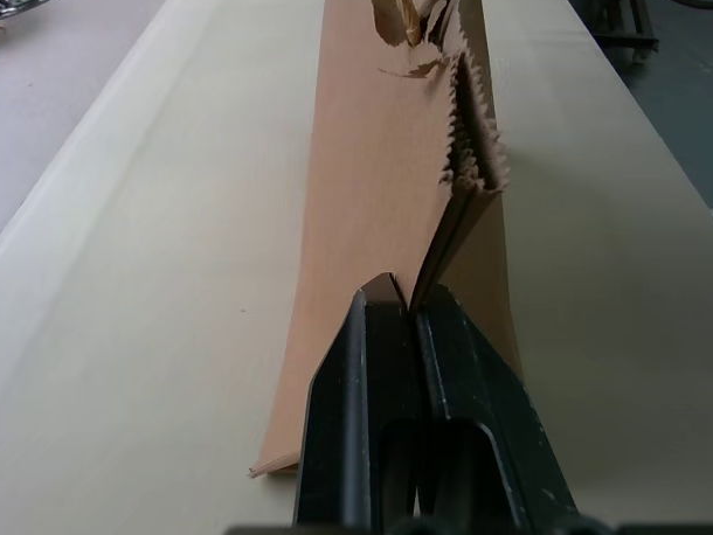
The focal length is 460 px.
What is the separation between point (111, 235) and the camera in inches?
10.00

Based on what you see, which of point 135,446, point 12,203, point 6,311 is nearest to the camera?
point 135,446

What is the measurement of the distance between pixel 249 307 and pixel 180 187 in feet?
0.343

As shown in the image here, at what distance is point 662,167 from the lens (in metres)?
0.250

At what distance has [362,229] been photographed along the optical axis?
119 millimetres

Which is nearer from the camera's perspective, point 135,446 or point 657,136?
point 135,446

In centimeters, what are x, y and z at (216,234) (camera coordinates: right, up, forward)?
(-7.5, 1.7, 24.7)

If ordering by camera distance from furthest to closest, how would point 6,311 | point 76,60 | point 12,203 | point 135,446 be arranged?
point 76,60 > point 12,203 > point 6,311 > point 135,446

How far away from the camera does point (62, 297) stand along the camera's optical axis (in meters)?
0.229

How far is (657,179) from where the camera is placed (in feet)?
0.804

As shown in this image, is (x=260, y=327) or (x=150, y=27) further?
(x=150, y=27)

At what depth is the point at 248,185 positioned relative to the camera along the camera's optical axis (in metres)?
0.270

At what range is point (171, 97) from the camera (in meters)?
0.340

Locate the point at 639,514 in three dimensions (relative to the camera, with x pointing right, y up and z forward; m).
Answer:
(0.093, -0.081, 0.149)

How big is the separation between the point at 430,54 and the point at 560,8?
38.2 cm

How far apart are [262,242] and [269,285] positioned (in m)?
0.029

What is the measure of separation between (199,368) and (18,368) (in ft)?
0.278

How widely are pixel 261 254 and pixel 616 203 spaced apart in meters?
0.184

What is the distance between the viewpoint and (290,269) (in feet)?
0.743

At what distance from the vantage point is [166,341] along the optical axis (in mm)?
207

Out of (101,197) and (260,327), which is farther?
(101,197)

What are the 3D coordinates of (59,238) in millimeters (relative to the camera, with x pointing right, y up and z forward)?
(-166, 16, 256)

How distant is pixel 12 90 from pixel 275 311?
33.1cm
